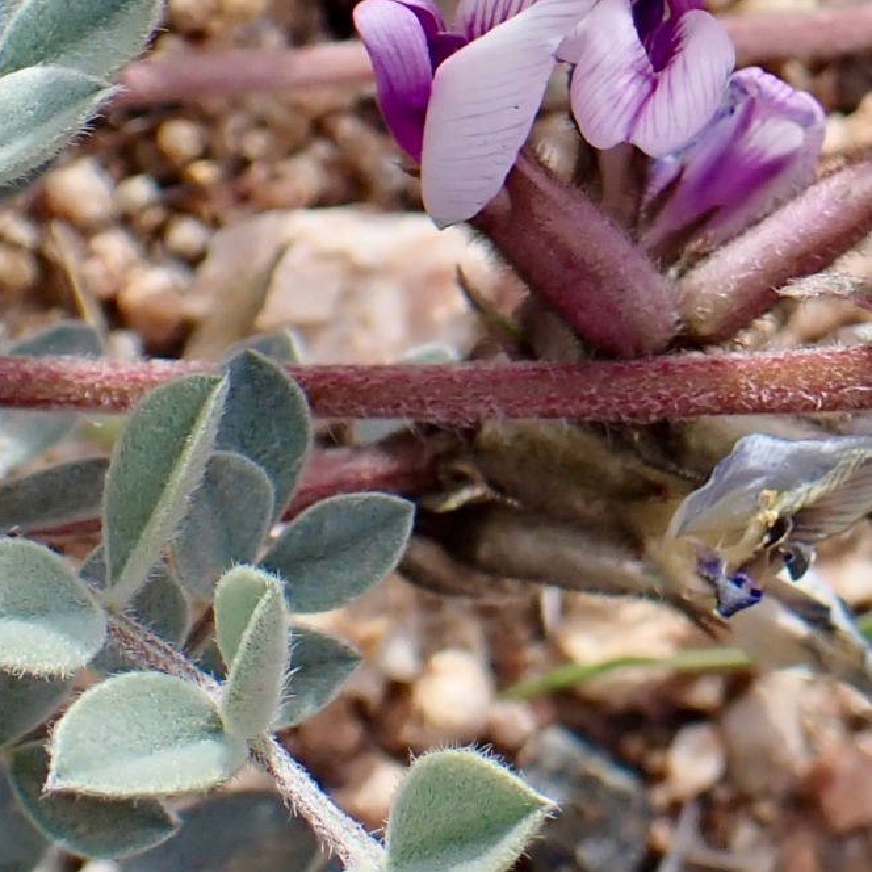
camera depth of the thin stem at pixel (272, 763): 11.0 centimeters
